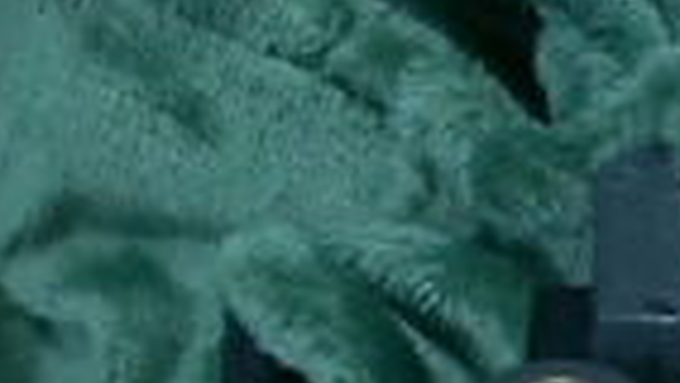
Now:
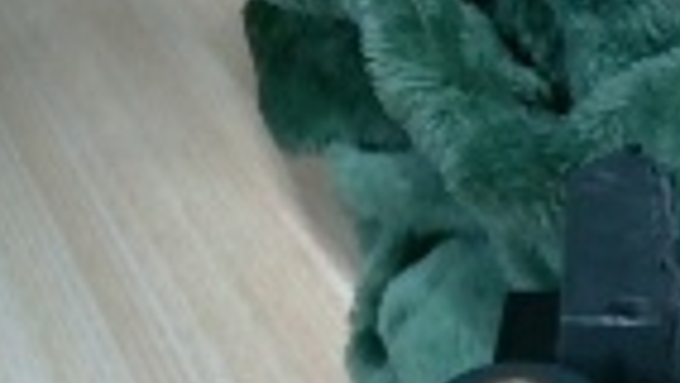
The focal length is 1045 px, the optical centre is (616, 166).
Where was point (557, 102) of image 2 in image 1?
moved
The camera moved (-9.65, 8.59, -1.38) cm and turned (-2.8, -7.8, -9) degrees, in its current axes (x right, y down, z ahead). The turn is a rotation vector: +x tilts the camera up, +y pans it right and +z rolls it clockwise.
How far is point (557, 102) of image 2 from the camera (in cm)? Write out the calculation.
Same point in image 1: it moved, so can't triangulate
Depth by eye ≈ 11.3 cm
